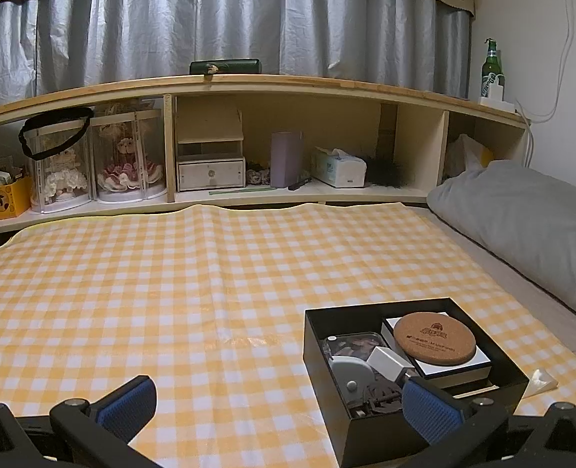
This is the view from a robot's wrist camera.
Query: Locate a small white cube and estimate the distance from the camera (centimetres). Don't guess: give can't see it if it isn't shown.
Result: column 390, row 361, 33.7 centimeters
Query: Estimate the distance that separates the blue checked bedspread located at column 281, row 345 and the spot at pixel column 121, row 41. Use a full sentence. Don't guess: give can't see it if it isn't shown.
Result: can't see it
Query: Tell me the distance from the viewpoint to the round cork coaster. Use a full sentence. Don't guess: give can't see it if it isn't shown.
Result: From the lens, the round cork coaster is about 37.5 centimeters away.
